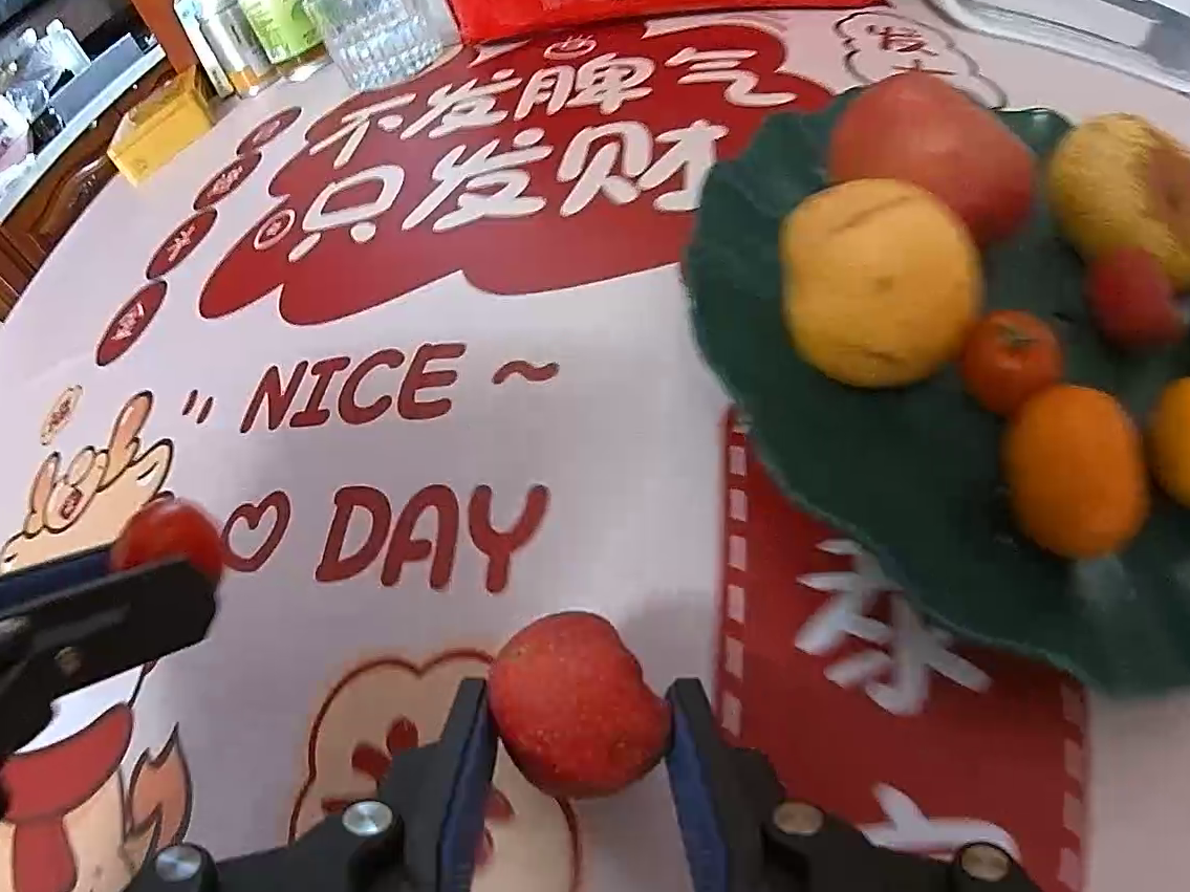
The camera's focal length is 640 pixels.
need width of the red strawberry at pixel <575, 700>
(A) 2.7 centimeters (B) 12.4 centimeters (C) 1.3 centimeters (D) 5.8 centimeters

(A) 2.7 centimeters

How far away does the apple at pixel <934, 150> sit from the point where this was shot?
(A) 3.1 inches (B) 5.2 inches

(B) 5.2 inches

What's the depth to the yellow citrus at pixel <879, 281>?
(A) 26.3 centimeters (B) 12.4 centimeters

(B) 12.4 centimeters

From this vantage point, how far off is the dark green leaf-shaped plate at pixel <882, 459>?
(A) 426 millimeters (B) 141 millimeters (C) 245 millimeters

(B) 141 millimeters

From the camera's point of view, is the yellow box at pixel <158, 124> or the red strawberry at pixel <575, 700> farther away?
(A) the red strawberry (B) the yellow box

(B) the yellow box

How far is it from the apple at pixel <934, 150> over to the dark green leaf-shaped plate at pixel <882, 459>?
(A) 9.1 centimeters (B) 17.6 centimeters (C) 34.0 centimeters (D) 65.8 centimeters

(A) 9.1 centimeters

